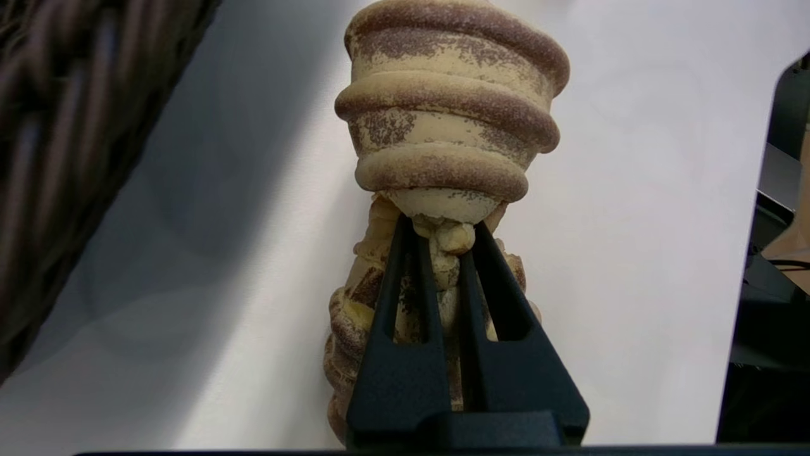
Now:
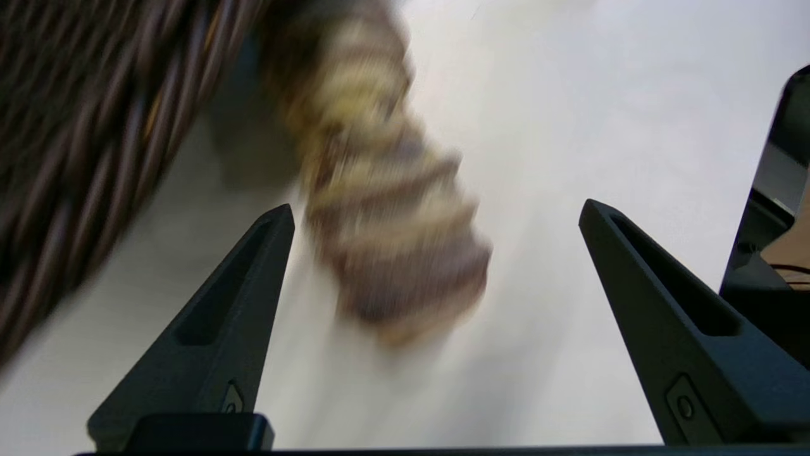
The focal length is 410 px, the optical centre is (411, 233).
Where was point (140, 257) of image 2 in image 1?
[60, 384]
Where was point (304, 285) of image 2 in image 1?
[266, 388]
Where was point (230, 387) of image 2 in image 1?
on the gripper
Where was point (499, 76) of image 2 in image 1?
hidden
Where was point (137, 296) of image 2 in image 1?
[59, 434]
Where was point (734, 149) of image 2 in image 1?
[730, 162]
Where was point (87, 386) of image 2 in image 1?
out of view
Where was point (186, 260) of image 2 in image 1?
[119, 379]
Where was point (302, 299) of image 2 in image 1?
[266, 404]
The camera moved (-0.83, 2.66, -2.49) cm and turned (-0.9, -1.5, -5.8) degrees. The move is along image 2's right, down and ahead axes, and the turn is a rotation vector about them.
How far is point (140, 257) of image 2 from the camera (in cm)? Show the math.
Match in image 1: (60, 384)
Lens distortion: small
Corrected for the turn = (60, 384) rotated by (0.9, 1.5, 5.8) degrees = (67, 339)
Disparity in y = 339 - 257 = 82 px
Pixels from centre = 339 - 233 = 106 px
Depth = (focal length * move down - pixels from centre * move ahead) / disparity = (410 * 2.66 - 106 * (-2.49)) / 82 = (1090.6 - (-263.94)) / 82 = 1354.54 / 82 = 16.5 cm
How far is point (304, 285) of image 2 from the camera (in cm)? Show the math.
Match in image 1: (266, 388)
Lens distortion: small
Corrected for the turn = (266, 388) rotated by (0.9, 1.5, 5.8) degrees = (264, 365)
Disparity in y = 365 - 285 = 80 px
Pixels from centre = 365 - 233 = 132 px
Depth = (focal length * move down - pixels from centre * move ahead) / disparity = (410 * 2.66 - 132 * (-2.49)) / 80 = (1090.6 - (-328.68)) / 80 = 1419.28 / 80 = 17.7 cm
